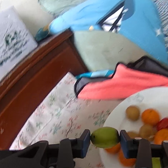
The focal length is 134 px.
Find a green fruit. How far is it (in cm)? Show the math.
Pixel: (105, 137)
Edges: (102, 127), (107, 148)
Size in pixels = √((107 − 102)² + (148 − 127)²) = 22 px
Real size ≈ 2.2 cm
Distance from the camera = focal length × real size ÷ size in pixels = 134 × 2.2 ÷ 22 = 13.4 cm
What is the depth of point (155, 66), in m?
0.310
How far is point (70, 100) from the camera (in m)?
0.407
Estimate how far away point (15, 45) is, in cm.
33.9
